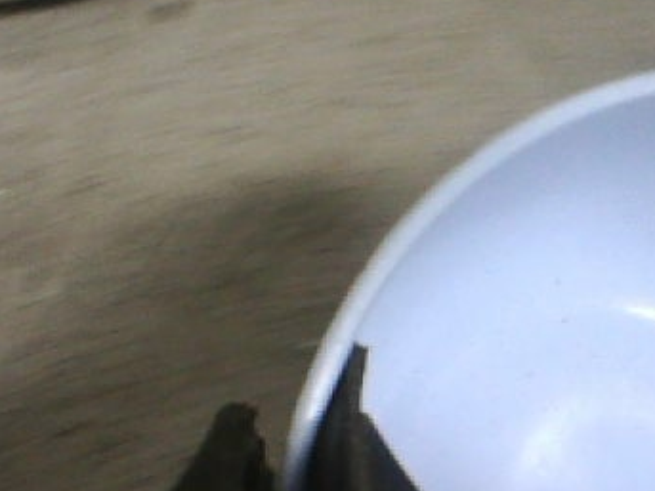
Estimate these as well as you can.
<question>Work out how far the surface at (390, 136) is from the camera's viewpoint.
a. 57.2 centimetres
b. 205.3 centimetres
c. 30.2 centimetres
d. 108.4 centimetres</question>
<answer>c.</answer>
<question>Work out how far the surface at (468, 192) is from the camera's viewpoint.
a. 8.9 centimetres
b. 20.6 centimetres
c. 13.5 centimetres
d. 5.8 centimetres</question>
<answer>c.</answer>
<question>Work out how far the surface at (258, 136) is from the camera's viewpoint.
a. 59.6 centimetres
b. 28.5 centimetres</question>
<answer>b.</answer>
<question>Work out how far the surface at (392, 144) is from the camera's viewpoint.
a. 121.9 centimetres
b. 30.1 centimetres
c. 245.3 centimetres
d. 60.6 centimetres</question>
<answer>b.</answer>
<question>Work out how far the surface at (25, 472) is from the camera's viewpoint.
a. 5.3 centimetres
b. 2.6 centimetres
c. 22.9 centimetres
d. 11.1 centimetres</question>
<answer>c.</answer>
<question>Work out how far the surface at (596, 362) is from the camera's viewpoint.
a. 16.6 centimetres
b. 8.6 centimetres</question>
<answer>a.</answer>
